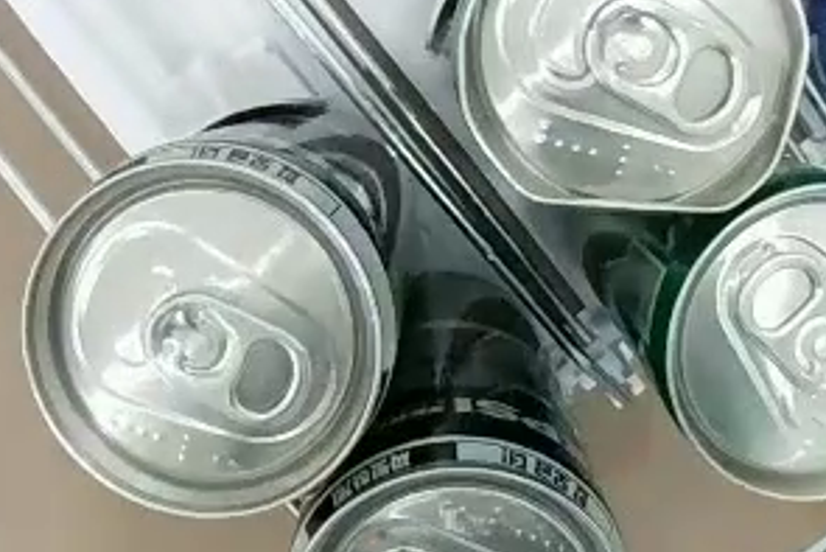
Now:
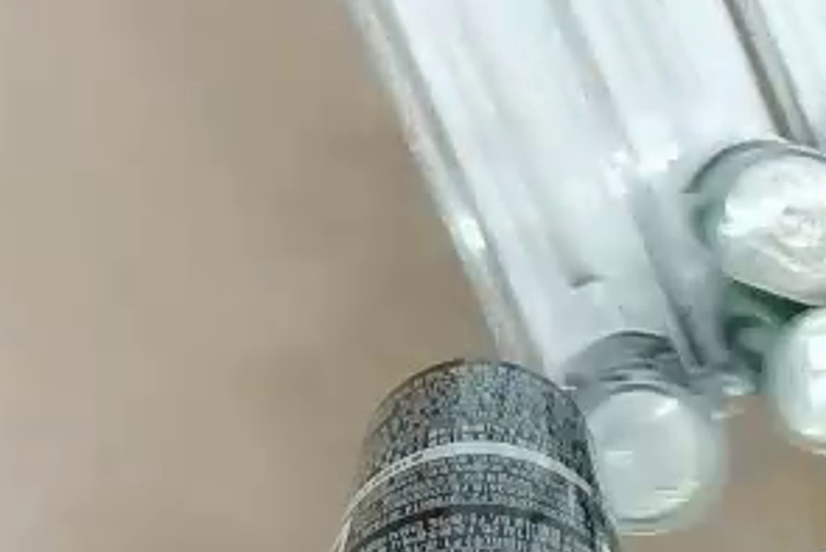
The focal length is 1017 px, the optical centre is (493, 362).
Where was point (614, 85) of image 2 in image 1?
out of view
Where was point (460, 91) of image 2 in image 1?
[73, 16]
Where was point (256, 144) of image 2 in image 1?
out of view
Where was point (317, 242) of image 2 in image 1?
out of view
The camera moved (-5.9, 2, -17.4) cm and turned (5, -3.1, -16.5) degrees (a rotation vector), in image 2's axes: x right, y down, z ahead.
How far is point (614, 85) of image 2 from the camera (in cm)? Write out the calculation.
Match in image 1: out of view, so can't triangulate
Depth by eye ≈ 43.7 cm
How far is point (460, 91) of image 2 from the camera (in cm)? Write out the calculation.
Match in image 1: (73, 16)
Lens distortion: too large to triangulate
Depth by eye ≈ 44.3 cm
